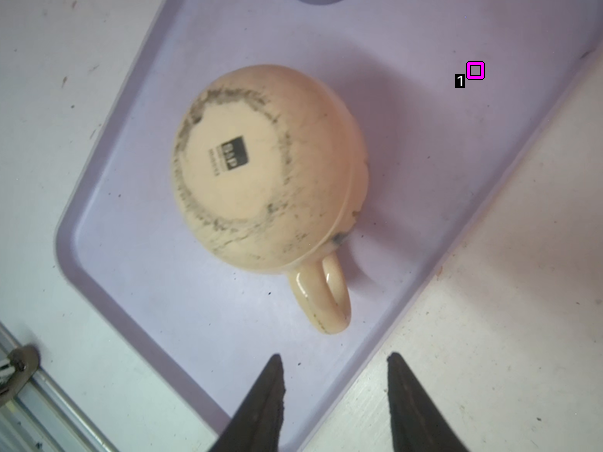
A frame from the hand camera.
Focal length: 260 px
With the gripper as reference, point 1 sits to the right.
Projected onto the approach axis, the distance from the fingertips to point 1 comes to 122 millimeters.
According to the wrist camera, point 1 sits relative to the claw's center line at 94 millimeters up.
